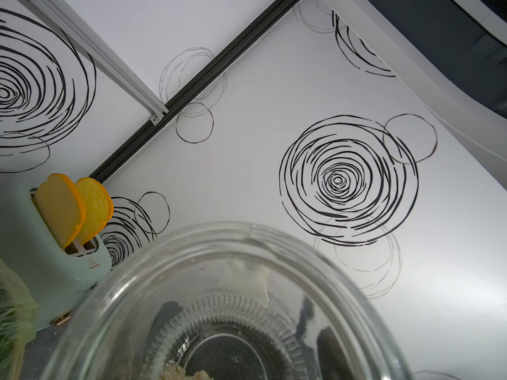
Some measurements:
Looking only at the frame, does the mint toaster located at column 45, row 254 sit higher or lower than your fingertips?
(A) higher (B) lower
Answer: A
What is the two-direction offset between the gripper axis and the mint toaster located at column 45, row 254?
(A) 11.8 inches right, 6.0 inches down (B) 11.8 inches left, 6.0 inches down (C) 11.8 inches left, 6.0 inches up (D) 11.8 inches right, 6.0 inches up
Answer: B
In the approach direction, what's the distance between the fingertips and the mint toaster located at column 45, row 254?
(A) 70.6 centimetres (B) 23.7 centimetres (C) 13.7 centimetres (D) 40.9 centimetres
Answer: B
